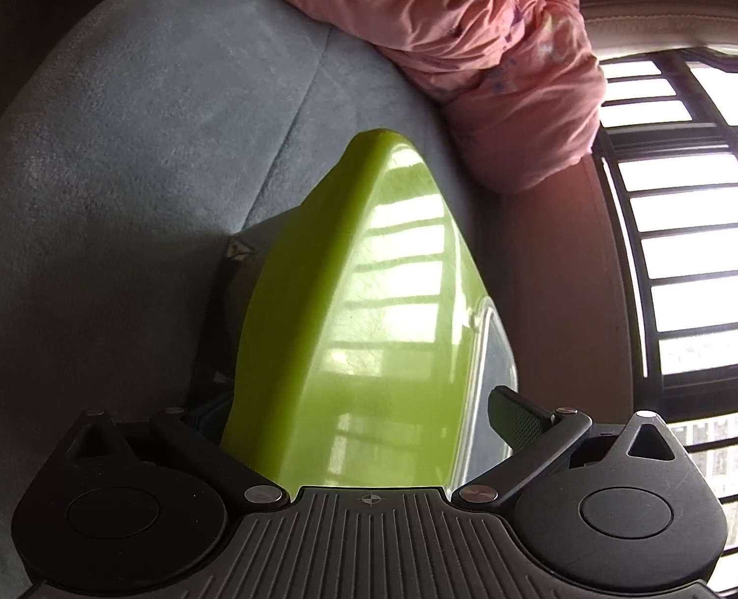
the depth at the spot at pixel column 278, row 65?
Estimated at 330 millimetres.
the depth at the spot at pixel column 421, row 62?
Estimated at 501 millimetres.
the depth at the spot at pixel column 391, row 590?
Estimated at 39 millimetres.
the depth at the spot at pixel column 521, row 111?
Estimated at 606 millimetres.
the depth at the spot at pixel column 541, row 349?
Estimated at 730 millimetres.
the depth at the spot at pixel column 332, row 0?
Estimated at 319 millimetres.
